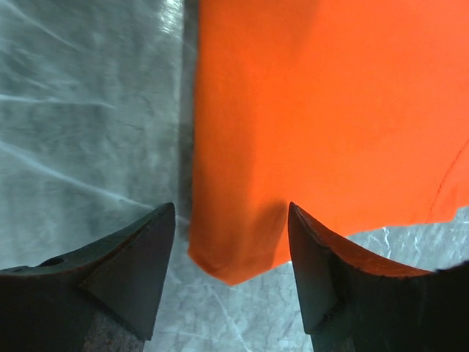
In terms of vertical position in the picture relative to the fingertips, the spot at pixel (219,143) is further up.
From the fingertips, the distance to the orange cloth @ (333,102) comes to 82 millimetres.
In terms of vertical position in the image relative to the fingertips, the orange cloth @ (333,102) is further up.
